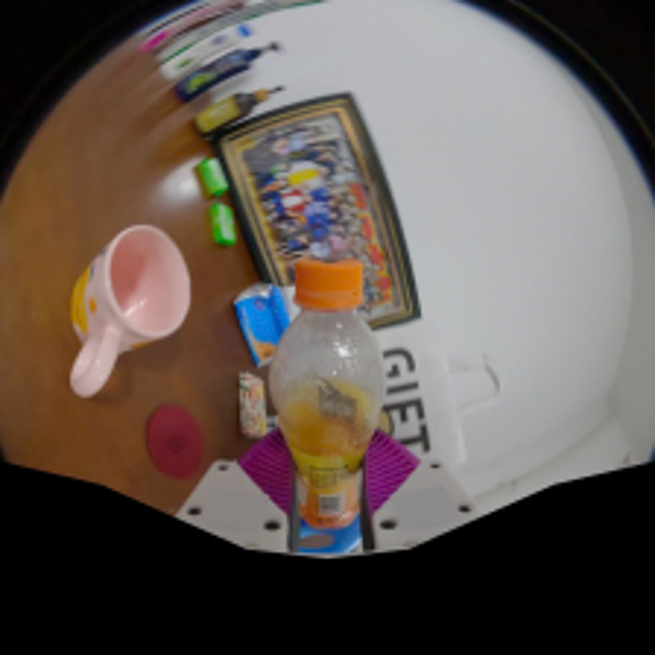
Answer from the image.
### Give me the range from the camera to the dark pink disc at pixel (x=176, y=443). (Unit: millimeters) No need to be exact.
Close to 235 millimeters.

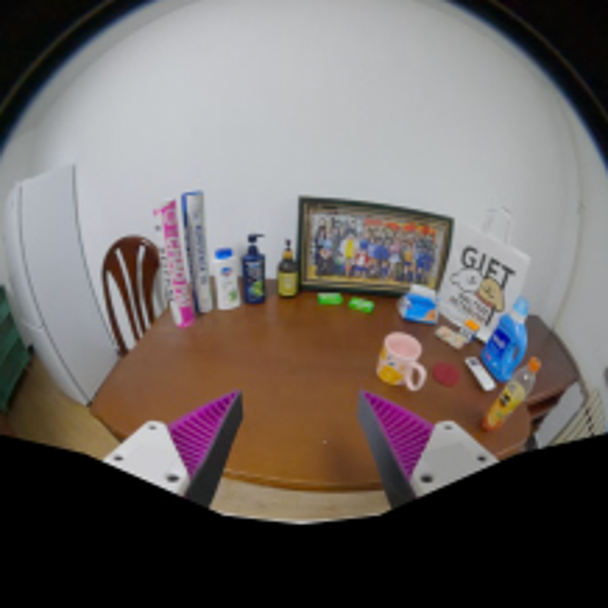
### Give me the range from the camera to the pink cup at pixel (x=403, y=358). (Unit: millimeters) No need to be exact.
Close to 513 millimeters.

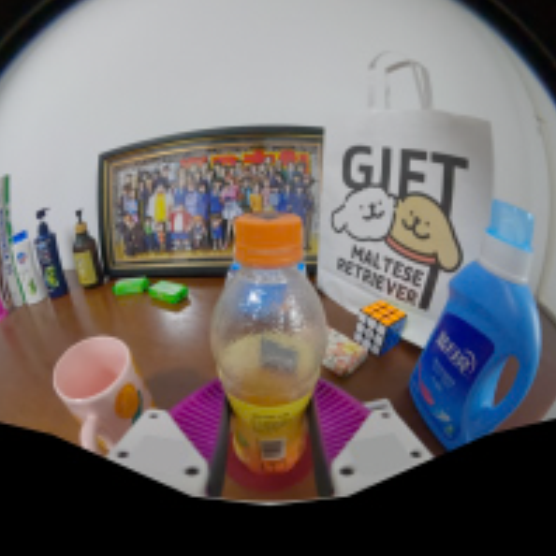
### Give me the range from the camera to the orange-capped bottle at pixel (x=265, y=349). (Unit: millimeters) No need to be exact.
Close to 96 millimeters.

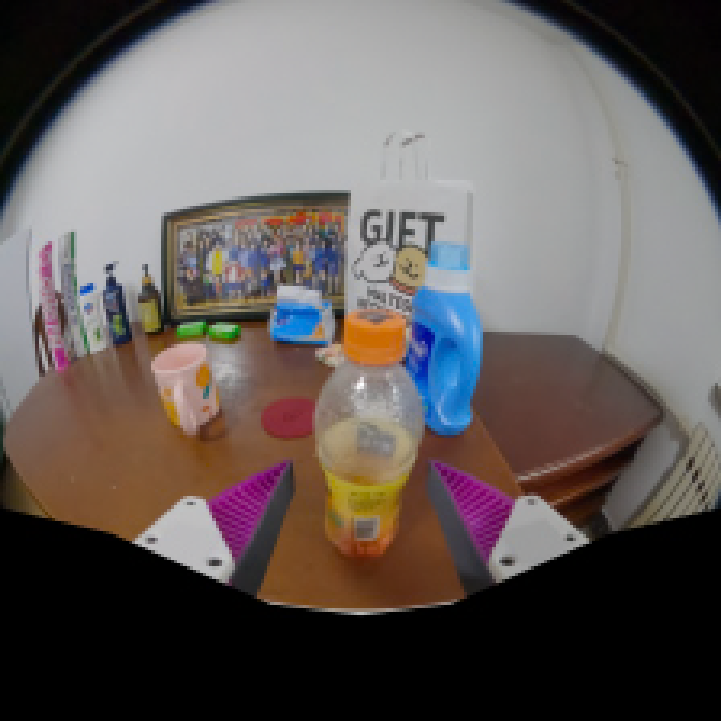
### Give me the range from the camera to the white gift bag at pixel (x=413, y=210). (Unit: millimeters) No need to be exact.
Close to 457 millimeters.

